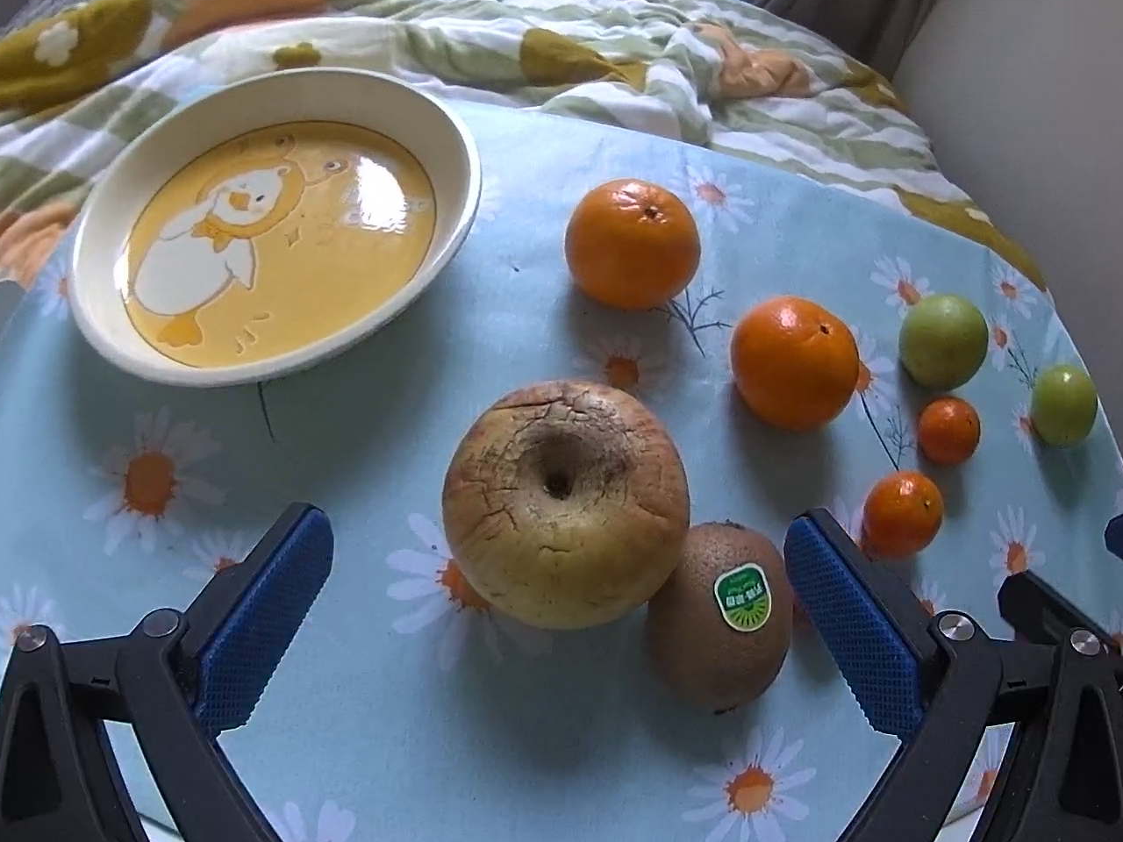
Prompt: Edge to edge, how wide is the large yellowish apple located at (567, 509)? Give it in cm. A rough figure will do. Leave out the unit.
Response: 7

